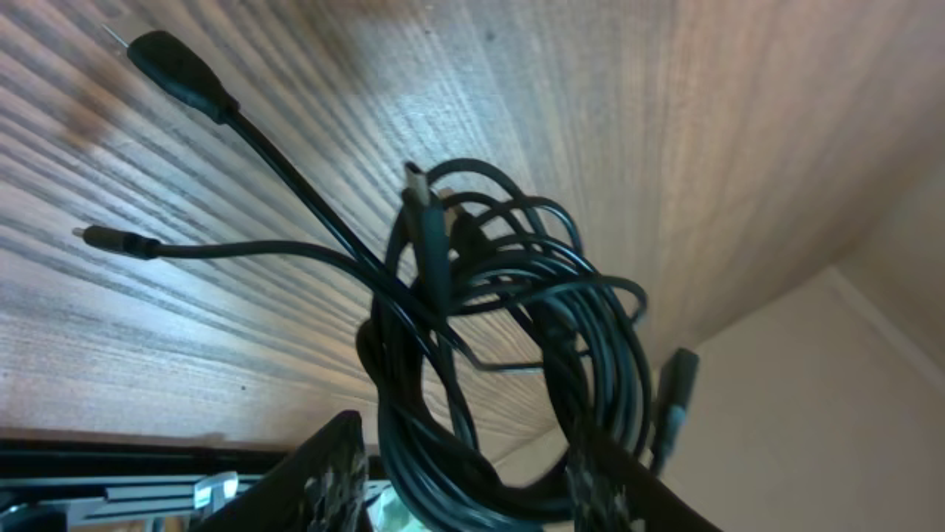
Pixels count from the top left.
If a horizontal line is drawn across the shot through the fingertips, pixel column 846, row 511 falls below it.
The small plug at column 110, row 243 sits 0.137 m from the gripper's fingertips.
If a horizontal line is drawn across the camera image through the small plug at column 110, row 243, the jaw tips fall below it.
